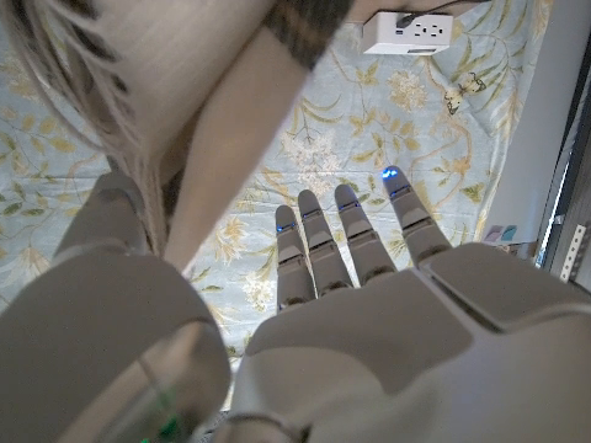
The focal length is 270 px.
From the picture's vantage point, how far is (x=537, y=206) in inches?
57.50

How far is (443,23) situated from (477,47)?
0.130 metres

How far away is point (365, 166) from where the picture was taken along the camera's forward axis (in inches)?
23.19

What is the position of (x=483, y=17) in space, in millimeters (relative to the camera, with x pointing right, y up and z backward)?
(356, 354, -510)

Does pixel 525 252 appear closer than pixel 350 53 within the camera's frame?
No

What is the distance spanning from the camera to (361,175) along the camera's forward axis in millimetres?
593

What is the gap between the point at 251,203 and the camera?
0.584m

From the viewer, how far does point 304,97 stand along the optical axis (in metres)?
0.540

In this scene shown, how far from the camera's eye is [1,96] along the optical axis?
496 mm

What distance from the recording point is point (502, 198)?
143.4 cm

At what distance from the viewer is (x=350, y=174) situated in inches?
23.23

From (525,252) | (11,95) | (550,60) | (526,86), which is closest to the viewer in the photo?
(11,95)

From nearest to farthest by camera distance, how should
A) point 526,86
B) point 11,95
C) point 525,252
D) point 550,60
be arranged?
point 11,95 → point 526,86 → point 550,60 → point 525,252

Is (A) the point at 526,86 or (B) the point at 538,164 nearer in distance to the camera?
(A) the point at 526,86

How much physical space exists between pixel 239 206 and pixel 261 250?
103mm

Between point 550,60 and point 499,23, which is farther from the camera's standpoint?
point 550,60

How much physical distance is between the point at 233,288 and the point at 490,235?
1.520 metres

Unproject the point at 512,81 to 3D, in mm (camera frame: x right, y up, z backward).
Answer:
(448, 264, -548)

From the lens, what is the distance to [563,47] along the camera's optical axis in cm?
123.4

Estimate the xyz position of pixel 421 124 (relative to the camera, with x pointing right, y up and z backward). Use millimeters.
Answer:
(276, 193, -587)

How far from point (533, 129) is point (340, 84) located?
137.8 centimetres

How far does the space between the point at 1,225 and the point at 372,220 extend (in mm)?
741

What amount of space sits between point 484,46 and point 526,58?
97 mm
